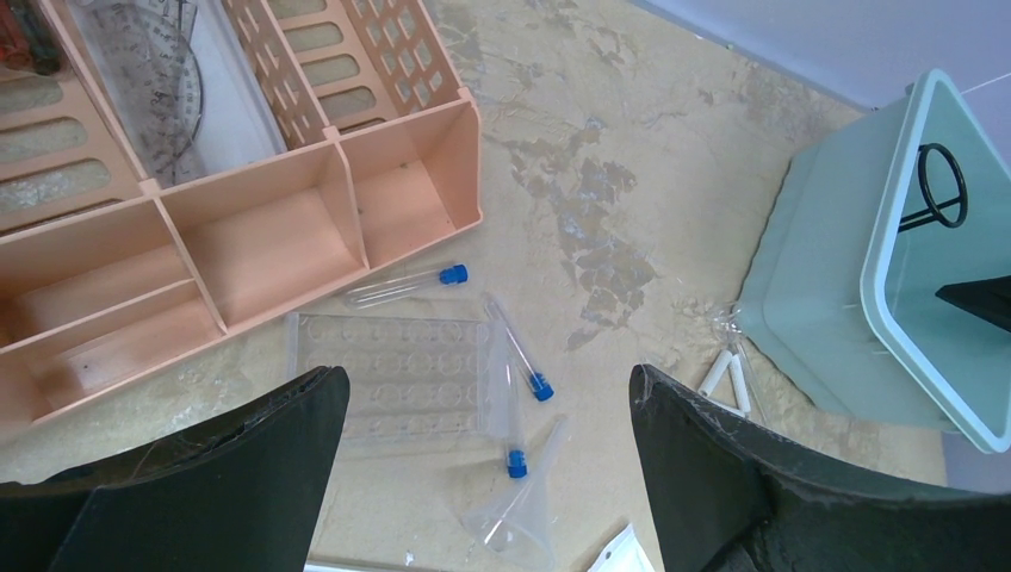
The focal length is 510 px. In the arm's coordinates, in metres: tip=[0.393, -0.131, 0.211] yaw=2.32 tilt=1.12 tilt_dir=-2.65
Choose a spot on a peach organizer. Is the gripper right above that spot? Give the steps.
Peach organizer: at (149, 268)
Going straight down, the gripper lands at: (351, 393)
Gap right in the picture ≈ -0.111 m
Gap up in the picture ≈ 0.062 m
Picture right, in the arm's axes = (cos(yaw), sin(yaw)) = (cos(2.32), sin(2.32)) = (-0.681, 0.732)
Picture up, in the arm's axes = (-sin(yaw), cos(yaw)) = (-0.732, -0.681)
Move = gap right * picture right + gap up * picture up = -0.111 * (-0.681, 0.732) + 0.062 * (-0.732, -0.681) = (0.030, -0.123) m
New position = tip + move = (0.393, -0.131) + (0.030, -0.123) = (0.423, -0.254) m
Distance to move = sqrt(0.030^2 + (-0.123)^2) = 0.127 m
Lined up (within 0.02 m)? 0.127 >= 0.02, so no
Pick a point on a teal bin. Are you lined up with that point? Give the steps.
Teal bin: at (893, 358)
Going straight down, the gripper lands at: (351, 393)
Gap right in the picture ≈ 0.357 m
Gap up in the picture ≈ 0.027 m
Picture right, in the arm's axes = (cos(yaw), sin(yaw)) = (cos(2.32), sin(2.32)) = (-0.681, 0.732)
Picture up, in the arm's axes = (-sin(yaw), cos(yaw)) = (-0.732, -0.681)
Move = gap right * picture right + gap up * picture up = 0.357 * (-0.681, 0.732) + 0.027 * (-0.732, -0.681) = (-0.263, 0.243) m
New position = tip + move = (0.393, -0.131) + (-0.263, 0.243) = (0.130, 0.112) m
Distance to move = sqrt((-0.263)^2 + 0.243^2) = 0.358 m
Lined up (within 0.02 m)? 0.358 >= 0.02, so no
